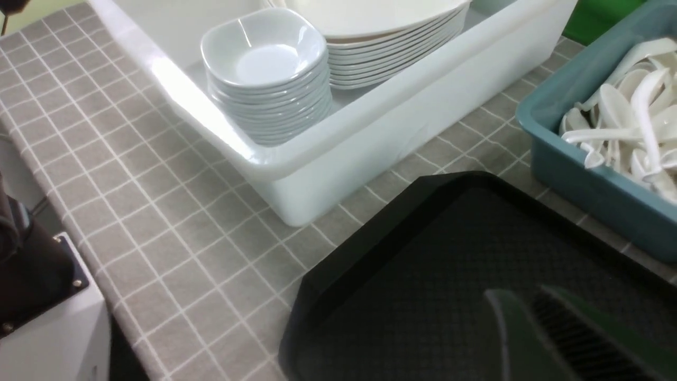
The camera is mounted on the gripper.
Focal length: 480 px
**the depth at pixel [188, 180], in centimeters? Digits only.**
56.6

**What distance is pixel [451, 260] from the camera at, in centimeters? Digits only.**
48.3

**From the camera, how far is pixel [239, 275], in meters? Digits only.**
0.489

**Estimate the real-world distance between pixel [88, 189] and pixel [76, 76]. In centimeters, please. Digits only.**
22.3

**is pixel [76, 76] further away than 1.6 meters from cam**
No.

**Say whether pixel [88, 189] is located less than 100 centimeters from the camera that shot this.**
Yes.

